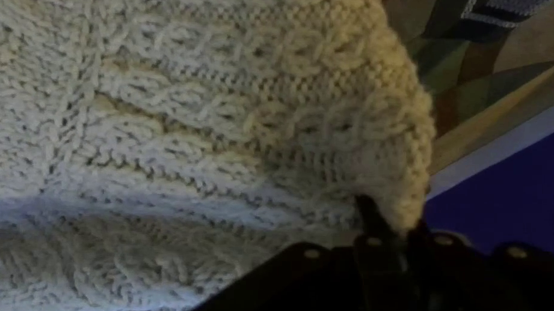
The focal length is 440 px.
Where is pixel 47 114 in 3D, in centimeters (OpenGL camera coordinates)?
(-9.3, 1.6, -18.6)

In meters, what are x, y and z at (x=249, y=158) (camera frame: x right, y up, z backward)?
(-0.010, -0.001, -0.170)

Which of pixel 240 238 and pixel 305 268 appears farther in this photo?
pixel 240 238

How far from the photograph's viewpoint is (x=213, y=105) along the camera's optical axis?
6.80 inches

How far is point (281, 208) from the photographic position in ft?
0.555

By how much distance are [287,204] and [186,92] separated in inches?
2.29

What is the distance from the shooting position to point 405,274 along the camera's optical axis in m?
0.101

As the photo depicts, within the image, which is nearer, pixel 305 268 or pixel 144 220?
pixel 305 268

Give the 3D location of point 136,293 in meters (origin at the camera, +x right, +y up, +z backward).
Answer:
(-0.055, -0.055, -0.176)

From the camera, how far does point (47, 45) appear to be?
0.185 m

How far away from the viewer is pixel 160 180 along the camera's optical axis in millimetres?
178

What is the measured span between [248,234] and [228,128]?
0.139 ft

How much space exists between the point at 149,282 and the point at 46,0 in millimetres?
120

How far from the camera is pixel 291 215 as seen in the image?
169mm

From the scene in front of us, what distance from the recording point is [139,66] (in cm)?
17.7

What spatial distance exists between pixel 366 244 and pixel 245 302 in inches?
1.66

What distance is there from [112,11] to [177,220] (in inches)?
3.42

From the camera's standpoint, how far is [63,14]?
18.4 centimetres

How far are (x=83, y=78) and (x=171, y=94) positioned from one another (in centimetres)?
3.7

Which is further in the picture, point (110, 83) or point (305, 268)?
point (110, 83)

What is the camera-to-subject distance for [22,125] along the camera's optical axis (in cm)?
18.8
